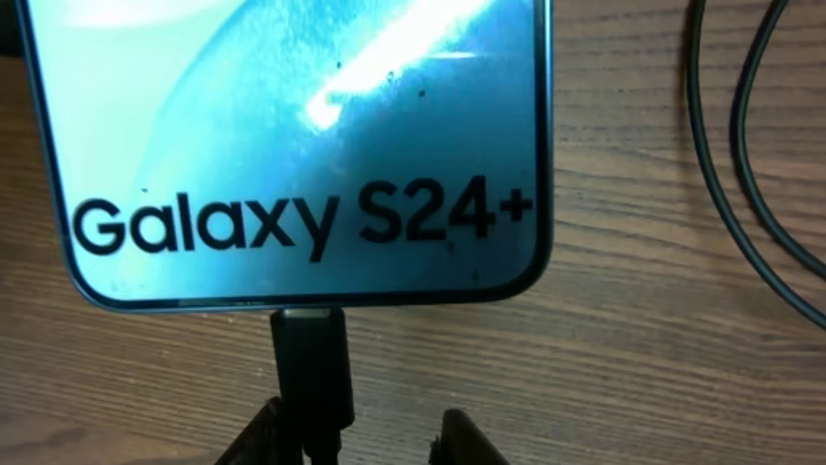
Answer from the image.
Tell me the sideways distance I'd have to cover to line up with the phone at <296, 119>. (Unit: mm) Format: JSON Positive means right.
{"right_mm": -11}
